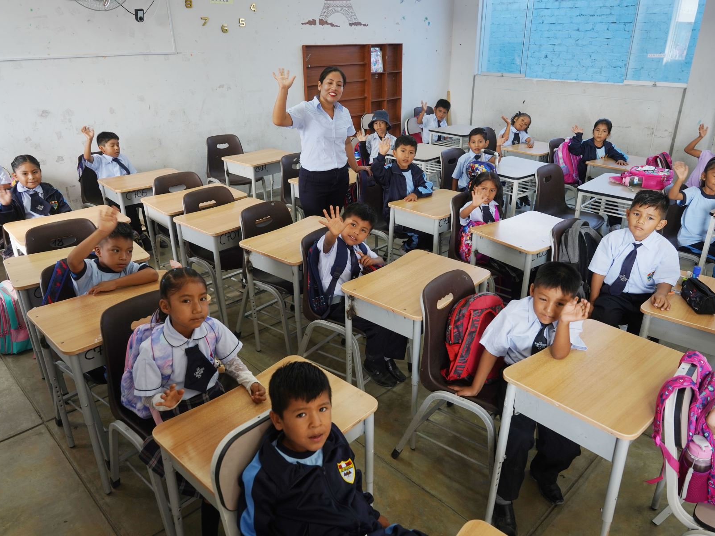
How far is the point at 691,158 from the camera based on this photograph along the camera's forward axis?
239 inches

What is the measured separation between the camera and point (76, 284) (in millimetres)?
2301

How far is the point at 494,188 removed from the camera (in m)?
3.24

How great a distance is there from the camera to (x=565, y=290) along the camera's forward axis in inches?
71.0

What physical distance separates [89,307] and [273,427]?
128 cm

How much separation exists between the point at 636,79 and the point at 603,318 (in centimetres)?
511

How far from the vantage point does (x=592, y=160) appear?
4975 millimetres

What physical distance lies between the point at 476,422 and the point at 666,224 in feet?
7.73

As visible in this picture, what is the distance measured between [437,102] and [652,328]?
6062 mm

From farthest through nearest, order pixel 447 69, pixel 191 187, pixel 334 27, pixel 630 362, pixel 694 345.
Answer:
pixel 447 69, pixel 334 27, pixel 191 187, pixel 694 345, pixel 630 362

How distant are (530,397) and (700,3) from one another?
20.6ft

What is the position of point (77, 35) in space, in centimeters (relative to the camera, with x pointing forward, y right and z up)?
(462, -253, 211)

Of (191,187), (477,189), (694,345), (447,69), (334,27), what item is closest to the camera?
(694,345)

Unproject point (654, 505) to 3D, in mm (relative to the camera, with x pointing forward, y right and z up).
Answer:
(2001, 1199, -960)

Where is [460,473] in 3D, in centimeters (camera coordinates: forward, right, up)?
(221, 46, -91)

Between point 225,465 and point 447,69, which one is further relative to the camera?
point 447,69

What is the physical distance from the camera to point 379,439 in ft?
7.89

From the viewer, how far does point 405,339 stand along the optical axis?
2647 mm

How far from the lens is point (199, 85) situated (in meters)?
5.54

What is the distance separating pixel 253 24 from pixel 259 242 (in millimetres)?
3941

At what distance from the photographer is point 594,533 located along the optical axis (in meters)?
1.91

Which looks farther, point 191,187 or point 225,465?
point 191,187

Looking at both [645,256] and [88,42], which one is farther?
[88,42]
